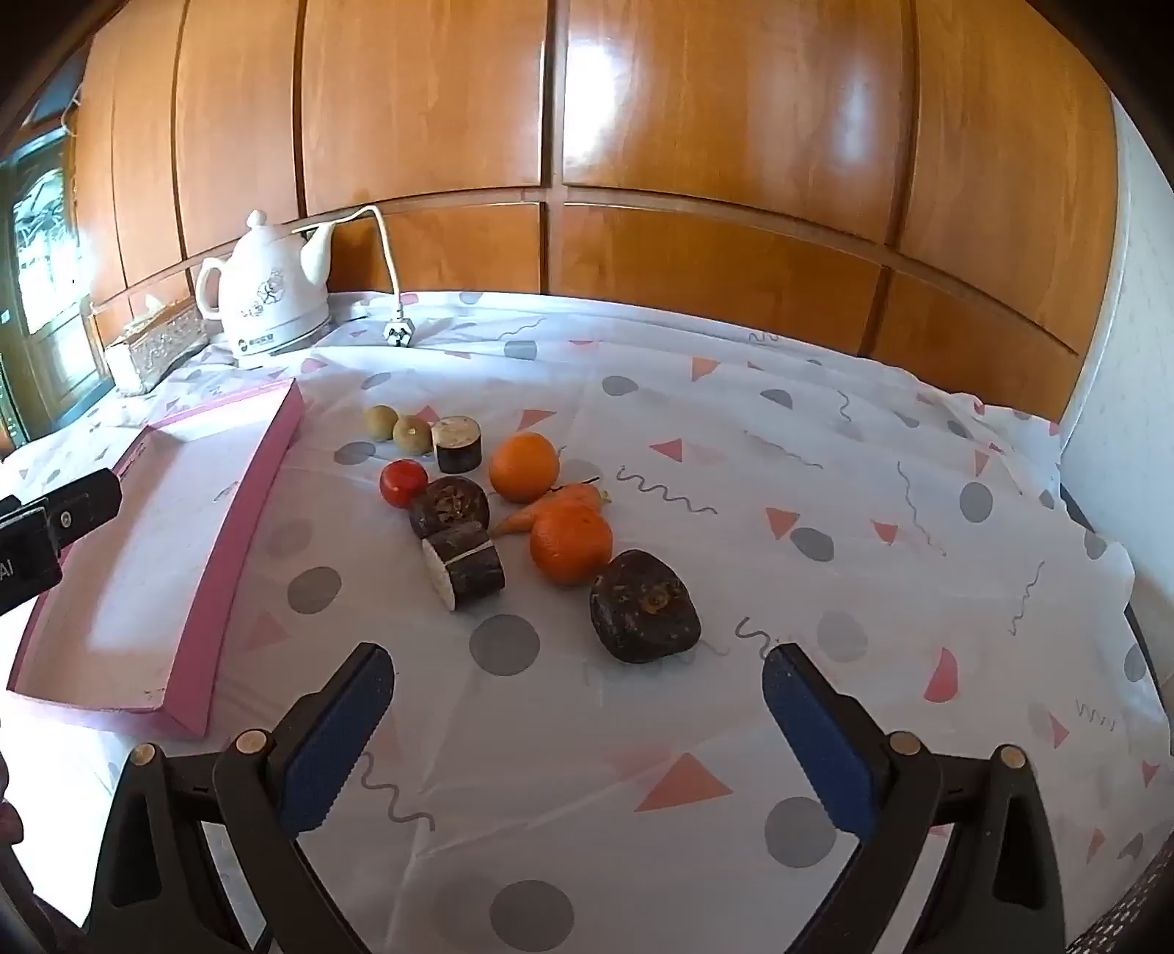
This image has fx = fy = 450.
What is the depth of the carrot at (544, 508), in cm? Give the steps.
Physical size ≈ 5.9 cm
Edges: (496, 523), (603, 491)
Size in pixels = √((603 − 496)² + (523 − 491)²) = 112 px
Depth = focal length × physical size ÷ size in pixels = 450 × 5.9 ÷ 112 = 23.7 cm
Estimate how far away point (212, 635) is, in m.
0.154
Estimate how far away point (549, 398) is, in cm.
34.6
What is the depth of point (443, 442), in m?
0.263
